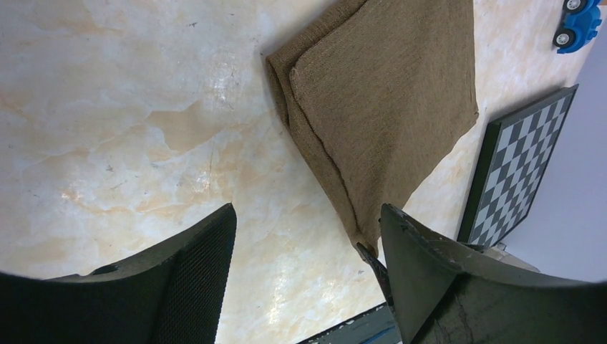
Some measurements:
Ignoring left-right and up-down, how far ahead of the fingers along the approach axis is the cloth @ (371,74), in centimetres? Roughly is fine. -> 14 centimetres from the fingertips.
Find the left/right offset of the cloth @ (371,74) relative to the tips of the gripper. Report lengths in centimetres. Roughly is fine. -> Just about 5 centimetres right.
